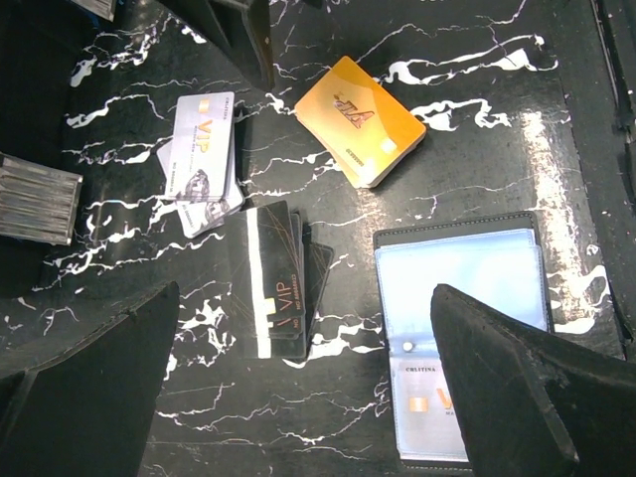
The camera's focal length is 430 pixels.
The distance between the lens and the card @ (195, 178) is 34.3 cm.
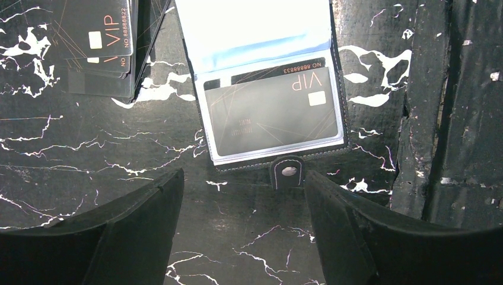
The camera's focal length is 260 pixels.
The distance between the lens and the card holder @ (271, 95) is 17.5 cm.
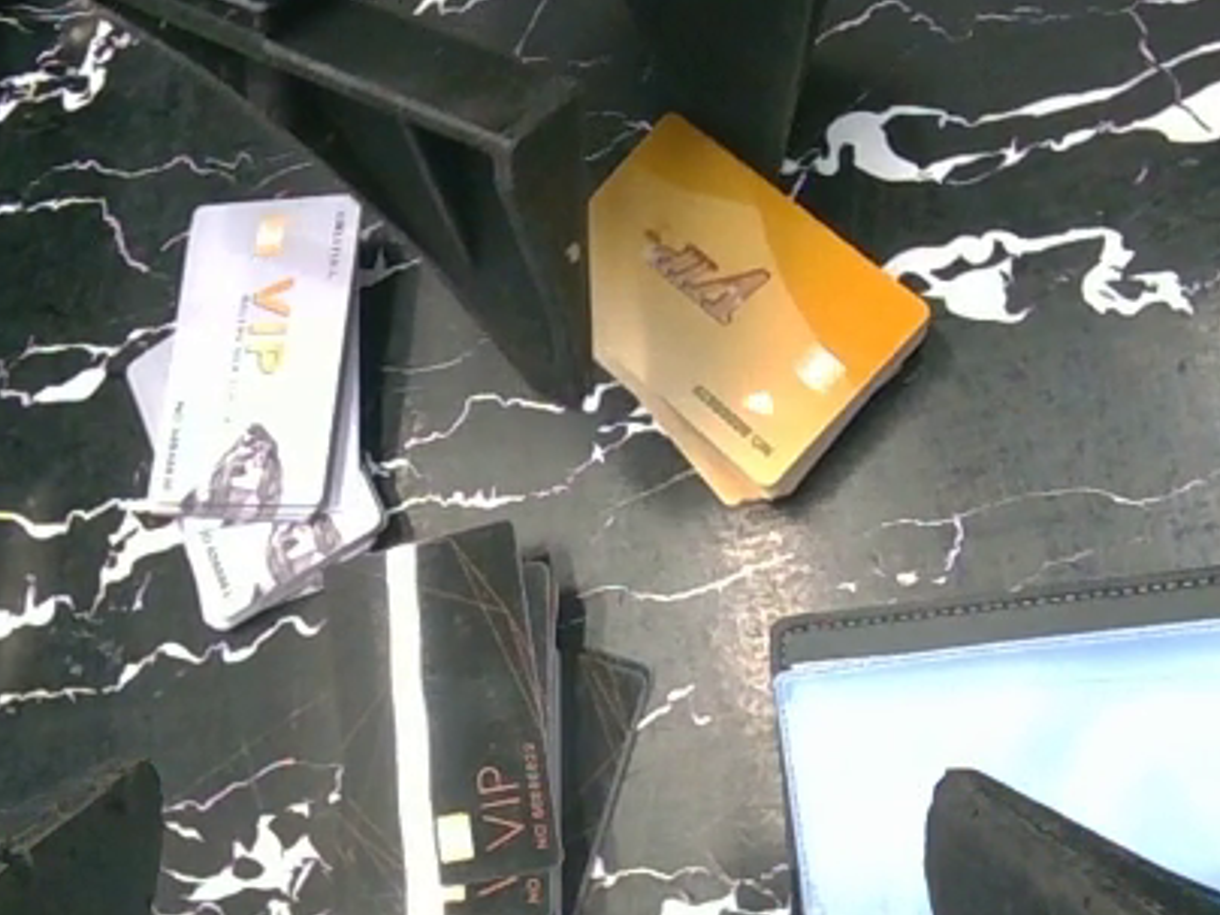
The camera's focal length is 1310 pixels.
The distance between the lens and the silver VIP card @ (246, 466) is 34.7 cm.
